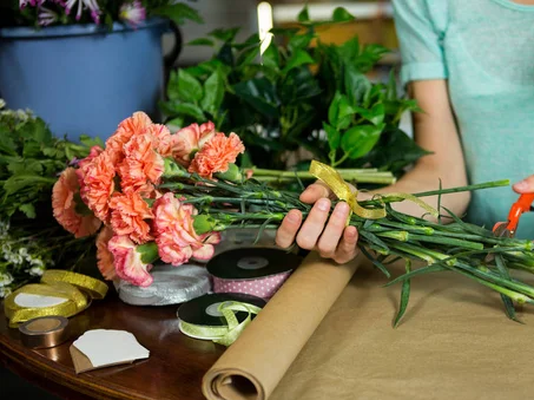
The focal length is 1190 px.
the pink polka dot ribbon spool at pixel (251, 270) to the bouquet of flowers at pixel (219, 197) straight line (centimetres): 12.3
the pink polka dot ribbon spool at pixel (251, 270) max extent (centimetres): 9.5
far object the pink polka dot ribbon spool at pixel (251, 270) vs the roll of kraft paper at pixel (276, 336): pink polka dot ribbon spool
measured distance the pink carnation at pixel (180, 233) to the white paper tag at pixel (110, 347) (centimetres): 13.3
